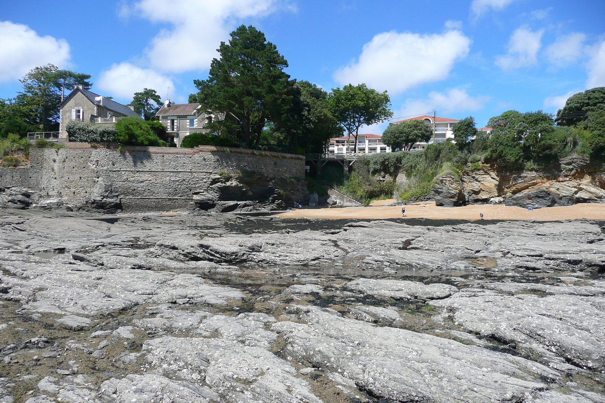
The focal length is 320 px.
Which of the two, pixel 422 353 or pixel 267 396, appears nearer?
pixel 267 396

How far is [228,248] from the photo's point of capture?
12.7 m

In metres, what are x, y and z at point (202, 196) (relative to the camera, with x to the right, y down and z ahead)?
(-9.18, -0.42, 29.77)

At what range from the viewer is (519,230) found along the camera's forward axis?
1568 centimetres

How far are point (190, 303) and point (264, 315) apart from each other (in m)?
2.02

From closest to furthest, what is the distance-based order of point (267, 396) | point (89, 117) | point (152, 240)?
point (267, 396) < point (152, 240) < point (89, 117)

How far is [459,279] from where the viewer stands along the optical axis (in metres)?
9.85

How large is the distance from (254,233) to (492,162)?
78.6ft

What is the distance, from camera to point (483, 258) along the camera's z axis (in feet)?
40.5

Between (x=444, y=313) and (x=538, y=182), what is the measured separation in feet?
89.3

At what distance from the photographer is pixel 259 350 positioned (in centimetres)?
536

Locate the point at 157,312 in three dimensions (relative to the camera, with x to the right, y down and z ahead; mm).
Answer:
(-3198, 2452, 7125)

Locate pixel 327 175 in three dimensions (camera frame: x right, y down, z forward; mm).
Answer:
(3213, -3382, 41281)

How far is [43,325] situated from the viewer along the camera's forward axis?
6.33 metres

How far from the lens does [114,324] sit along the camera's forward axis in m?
6.49

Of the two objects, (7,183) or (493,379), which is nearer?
(493,379)

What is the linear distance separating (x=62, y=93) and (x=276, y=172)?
3257 cm

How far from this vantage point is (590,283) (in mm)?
9070

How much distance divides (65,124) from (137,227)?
29.7 metres

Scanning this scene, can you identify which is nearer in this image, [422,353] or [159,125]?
[422,353]

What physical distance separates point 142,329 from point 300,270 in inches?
237

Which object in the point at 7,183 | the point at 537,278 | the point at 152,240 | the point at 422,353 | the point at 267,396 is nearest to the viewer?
the point at 267,396

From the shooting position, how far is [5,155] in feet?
97.2
